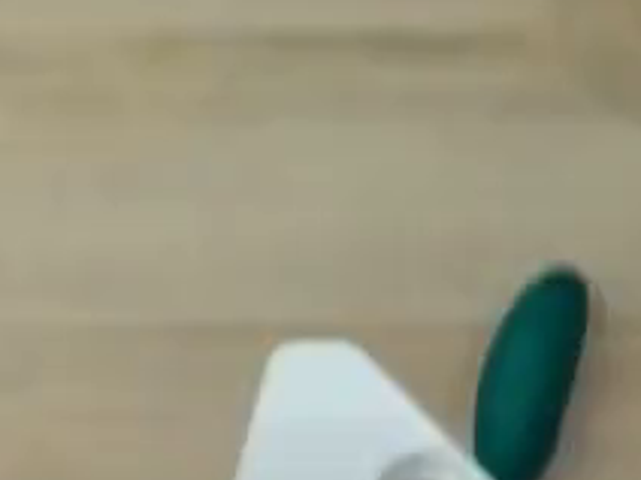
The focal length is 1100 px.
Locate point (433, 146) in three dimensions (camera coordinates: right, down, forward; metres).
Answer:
(0.049, -0.041, 0.479)

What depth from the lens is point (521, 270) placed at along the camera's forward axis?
446 mm

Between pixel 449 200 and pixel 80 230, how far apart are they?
157 millimetres

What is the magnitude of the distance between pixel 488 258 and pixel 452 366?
0.048 meters

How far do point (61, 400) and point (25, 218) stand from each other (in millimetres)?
85

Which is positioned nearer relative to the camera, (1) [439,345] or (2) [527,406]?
(2) [527,406]

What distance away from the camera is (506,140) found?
47.2 centimetres

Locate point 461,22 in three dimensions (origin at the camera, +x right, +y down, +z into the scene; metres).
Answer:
(0.064, -0.100, 0.502)

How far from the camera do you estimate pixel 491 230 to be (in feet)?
1.497

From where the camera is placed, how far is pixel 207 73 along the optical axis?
0.521 metres

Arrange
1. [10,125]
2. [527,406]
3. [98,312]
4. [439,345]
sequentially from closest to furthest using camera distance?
[527,406]
[439,345]
[98,312]
[10,125]

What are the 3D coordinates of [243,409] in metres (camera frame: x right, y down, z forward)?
(-0.028, 0.067, 0.451)

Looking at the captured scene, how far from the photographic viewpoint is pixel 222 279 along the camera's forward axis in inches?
18.75

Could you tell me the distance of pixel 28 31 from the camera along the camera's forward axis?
1.809 feet

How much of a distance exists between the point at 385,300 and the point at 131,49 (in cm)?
17.6

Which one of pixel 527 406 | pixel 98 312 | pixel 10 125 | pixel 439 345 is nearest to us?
pixel 527 406

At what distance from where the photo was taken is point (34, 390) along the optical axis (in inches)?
18.73

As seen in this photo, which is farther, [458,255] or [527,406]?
[458,255]

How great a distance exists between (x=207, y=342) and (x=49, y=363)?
6.3 cm

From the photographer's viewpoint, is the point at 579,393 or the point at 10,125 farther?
the point at 10,125

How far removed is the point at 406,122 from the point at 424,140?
12 millimetres

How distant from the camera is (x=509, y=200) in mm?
460

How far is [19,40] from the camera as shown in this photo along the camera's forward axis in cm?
55.0
